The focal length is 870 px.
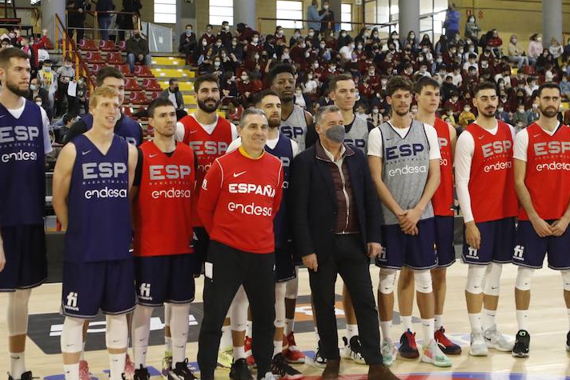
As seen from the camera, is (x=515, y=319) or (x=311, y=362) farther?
(x=515, y=319)

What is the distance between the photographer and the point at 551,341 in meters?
7.32

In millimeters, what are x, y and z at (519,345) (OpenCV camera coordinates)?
(1817, 1201, 6763)

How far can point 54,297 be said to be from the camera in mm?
9822

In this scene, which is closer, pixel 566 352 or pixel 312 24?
pixel 566 352

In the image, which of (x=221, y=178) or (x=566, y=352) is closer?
(x=221, y=178)

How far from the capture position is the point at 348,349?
6.93 meters

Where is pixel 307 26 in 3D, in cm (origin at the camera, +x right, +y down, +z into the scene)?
(65, -469, 2450)

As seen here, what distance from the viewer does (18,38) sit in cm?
1765

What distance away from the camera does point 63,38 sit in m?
19.4

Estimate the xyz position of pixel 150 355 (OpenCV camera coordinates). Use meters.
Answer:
(-1.07, 1.33, 7.11)

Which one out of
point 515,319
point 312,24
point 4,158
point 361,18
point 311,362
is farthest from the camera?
point 361,18

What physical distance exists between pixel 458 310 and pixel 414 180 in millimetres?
2691

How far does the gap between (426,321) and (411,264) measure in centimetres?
47

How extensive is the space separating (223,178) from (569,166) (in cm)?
286

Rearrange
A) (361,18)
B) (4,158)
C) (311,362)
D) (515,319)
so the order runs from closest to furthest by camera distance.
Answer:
1. (4,158)
2. (311,362)
3. (515,319)
4. (361,18)

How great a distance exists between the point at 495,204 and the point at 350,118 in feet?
4.40

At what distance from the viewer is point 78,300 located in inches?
217

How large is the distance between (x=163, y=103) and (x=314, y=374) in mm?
2266

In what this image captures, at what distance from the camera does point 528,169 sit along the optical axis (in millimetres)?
6769

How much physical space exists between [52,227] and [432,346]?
24.6 ft

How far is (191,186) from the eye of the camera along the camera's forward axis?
19.4 feet

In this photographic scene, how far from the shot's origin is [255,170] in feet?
18.4
